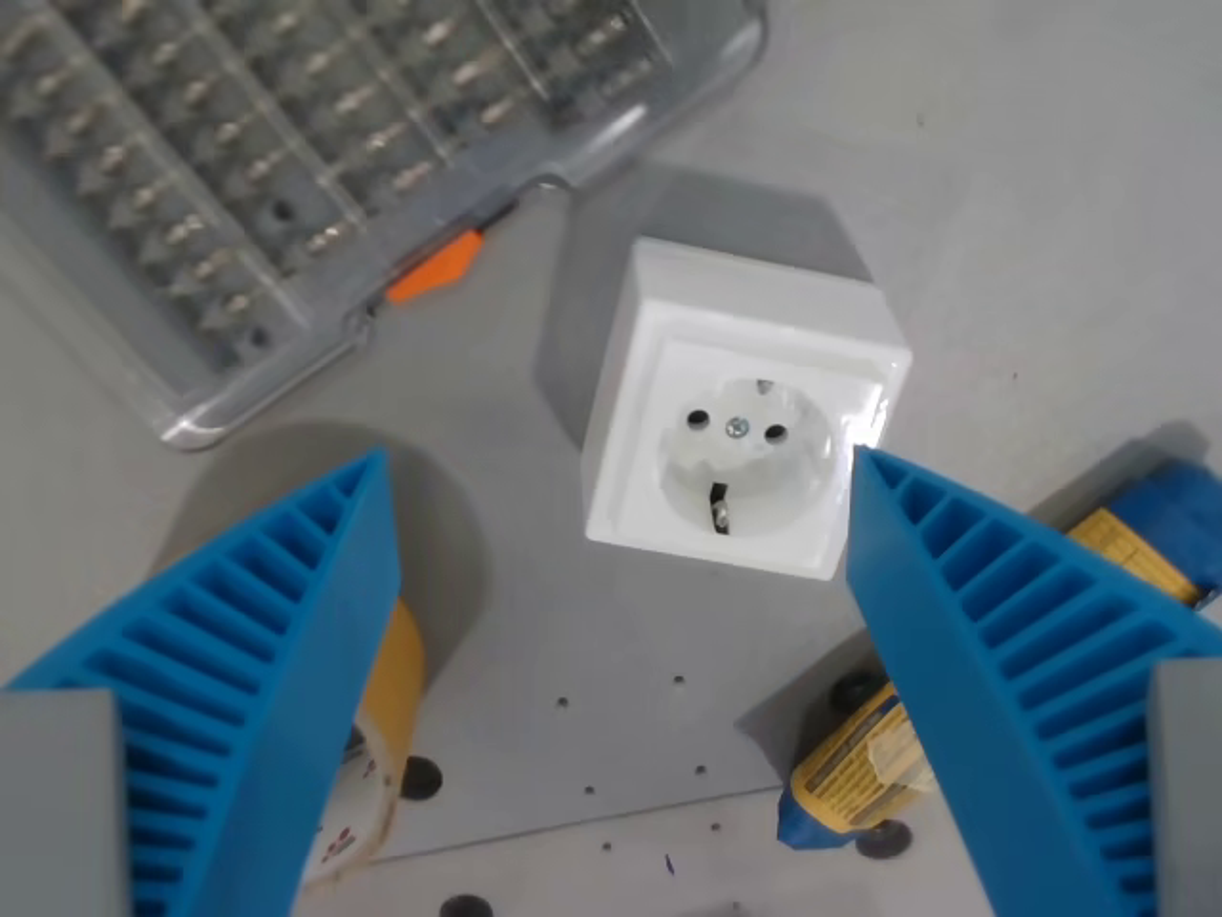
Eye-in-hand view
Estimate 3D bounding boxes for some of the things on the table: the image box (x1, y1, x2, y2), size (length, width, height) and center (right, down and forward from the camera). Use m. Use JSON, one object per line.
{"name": "white power socket", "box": [582, 239, 911, 579], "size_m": [0.062, 0.060, 0.051], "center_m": [0.028, -0.015, 0.278]}

